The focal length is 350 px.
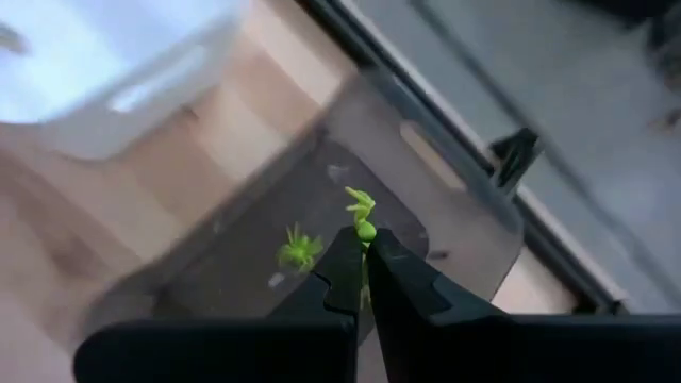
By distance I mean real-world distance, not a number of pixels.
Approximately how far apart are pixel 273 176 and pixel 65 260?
131mm

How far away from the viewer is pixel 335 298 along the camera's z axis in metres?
0.064

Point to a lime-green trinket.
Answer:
[362, 213]

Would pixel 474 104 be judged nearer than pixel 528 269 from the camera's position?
No

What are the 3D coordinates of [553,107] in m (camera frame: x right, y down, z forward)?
(0.915, -0.343, 1.453)

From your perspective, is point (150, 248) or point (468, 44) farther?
point (468, 44)

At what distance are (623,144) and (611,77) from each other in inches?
13.22

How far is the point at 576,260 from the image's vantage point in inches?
11.44

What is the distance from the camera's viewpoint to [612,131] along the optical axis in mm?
1530

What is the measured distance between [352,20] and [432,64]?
1.142 m

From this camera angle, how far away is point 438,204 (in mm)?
277

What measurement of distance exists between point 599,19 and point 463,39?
2.848ft

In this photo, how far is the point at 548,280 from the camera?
29.3 centimetres

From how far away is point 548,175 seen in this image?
1.359 metres

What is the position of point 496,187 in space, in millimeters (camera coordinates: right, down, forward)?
(127, -1, 276)

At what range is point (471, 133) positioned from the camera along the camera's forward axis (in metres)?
0.288

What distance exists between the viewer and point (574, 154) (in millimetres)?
1427

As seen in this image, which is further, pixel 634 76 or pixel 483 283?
pixel 634 76
